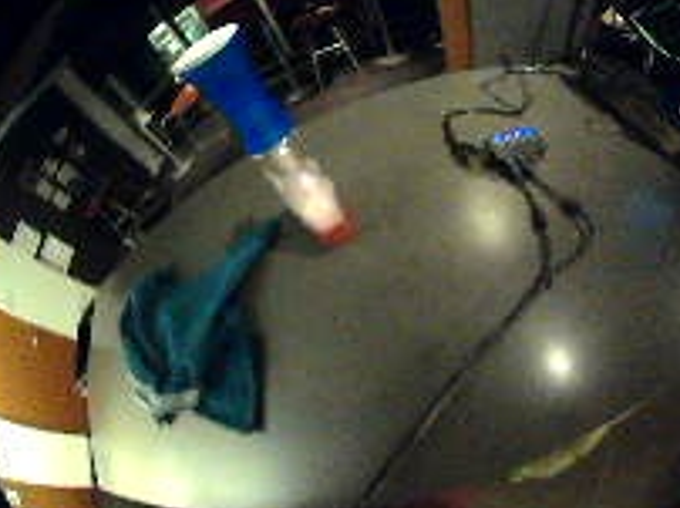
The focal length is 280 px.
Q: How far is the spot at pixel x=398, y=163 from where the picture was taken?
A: ~376 millimetres
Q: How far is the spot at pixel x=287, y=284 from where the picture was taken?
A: ~356 millimetres
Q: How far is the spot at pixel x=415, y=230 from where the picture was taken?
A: ~314 millimetres
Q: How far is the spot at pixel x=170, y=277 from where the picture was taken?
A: ~491 millimetres
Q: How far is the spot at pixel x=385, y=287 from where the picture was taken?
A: ~295 millimetres
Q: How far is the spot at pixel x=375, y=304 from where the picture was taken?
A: ~291 millimetres
